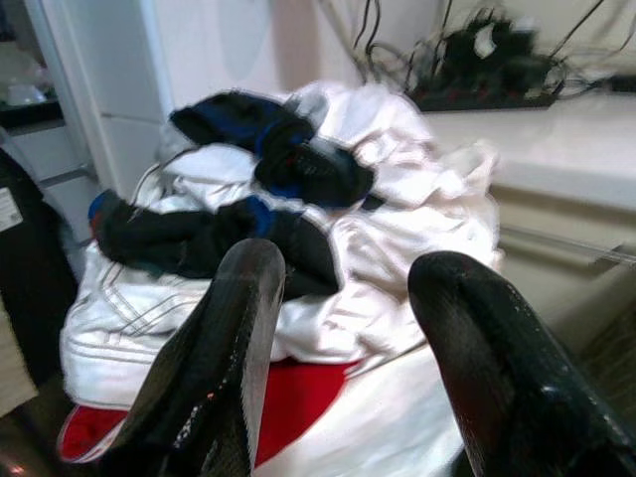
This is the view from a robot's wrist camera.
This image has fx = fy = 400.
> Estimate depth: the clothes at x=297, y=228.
About 21.5 centimeters
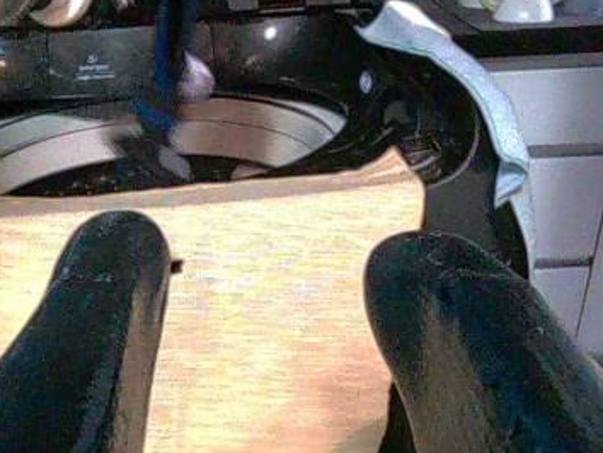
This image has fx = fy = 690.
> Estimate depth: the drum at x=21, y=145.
About 71.1 centimeters
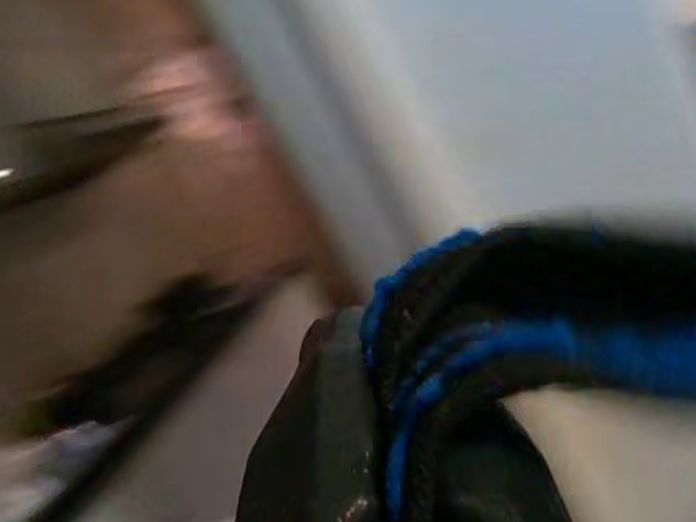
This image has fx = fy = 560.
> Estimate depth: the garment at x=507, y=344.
About 6.4 centimeters
